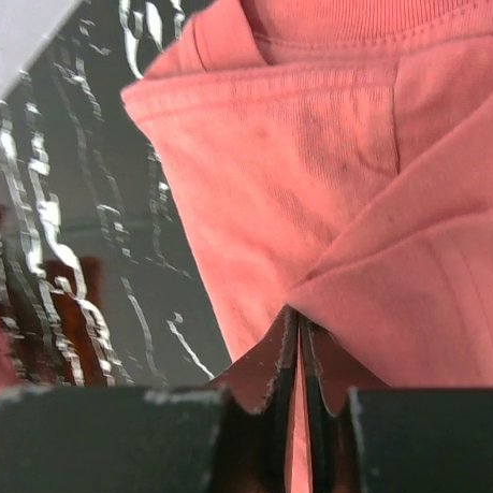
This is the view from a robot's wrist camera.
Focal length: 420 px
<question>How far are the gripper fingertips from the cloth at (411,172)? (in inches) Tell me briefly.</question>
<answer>Around 2.6 in to the cloth at (411,172).</answer>
